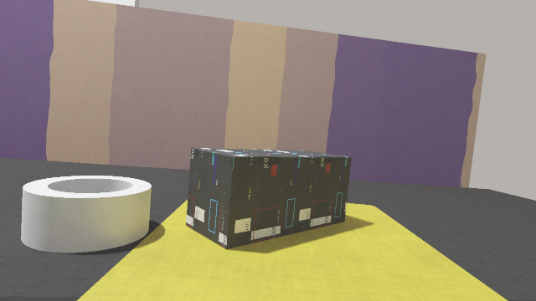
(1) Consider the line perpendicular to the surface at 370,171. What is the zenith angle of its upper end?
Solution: 90 deg
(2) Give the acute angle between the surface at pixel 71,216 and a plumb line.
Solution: 0 deg
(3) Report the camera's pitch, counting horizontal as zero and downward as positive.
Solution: 4 deg
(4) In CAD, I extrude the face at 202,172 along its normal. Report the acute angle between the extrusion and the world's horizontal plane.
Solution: 0 deg
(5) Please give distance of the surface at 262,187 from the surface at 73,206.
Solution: 17.1 cm
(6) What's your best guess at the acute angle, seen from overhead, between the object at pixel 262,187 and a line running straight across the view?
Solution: 42 deg
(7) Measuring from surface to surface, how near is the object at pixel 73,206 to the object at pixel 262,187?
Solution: 4.0 cm
